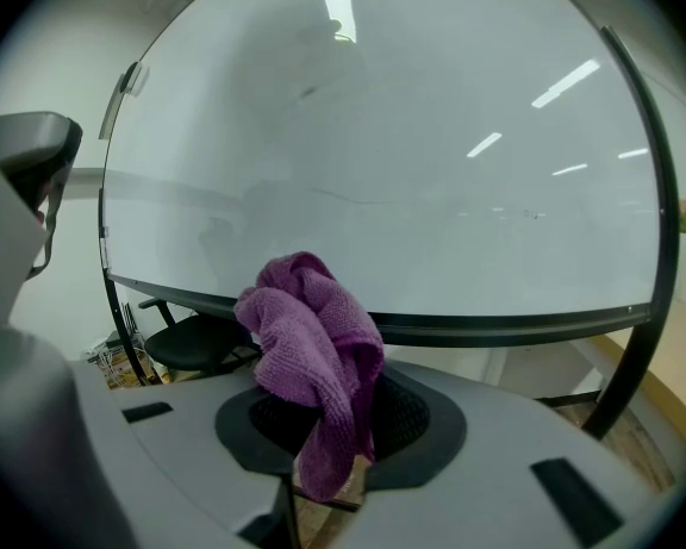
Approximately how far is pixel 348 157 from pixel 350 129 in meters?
0.071

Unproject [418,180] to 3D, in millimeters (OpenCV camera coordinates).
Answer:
(147, -181, 308)

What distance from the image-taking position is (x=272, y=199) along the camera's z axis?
16.27 inches

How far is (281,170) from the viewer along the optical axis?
1.288ft

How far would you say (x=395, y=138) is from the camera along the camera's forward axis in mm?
304

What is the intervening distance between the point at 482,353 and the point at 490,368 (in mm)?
85

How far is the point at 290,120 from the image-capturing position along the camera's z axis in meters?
0.359

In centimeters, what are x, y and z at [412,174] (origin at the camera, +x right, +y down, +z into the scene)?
(13.6, -19.4, 30.8)

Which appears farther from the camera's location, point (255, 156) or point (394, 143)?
point (255, 156)

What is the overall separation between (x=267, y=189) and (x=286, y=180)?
0.196 ft

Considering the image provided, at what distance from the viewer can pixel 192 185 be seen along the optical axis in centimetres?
48.5

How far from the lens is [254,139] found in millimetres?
389

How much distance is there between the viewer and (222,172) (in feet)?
1.429

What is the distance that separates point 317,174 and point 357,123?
5.81 inches

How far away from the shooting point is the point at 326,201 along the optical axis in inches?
14.72

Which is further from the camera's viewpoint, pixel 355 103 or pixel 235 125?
pixel 235 125

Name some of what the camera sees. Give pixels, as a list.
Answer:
- purple cloth [316,359]

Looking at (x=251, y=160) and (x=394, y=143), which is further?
(x=251, y=160)
